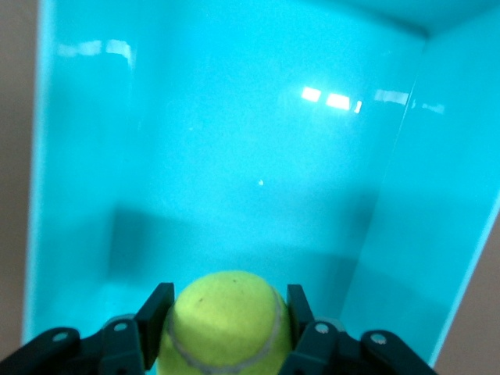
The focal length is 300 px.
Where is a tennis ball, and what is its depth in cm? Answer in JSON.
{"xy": [228, 323], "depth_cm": 11.7}
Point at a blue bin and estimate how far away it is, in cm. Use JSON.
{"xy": [306, 142], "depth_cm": 25.2}
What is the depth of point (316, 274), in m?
0.28
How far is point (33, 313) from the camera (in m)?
0.16
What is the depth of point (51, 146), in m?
0.14
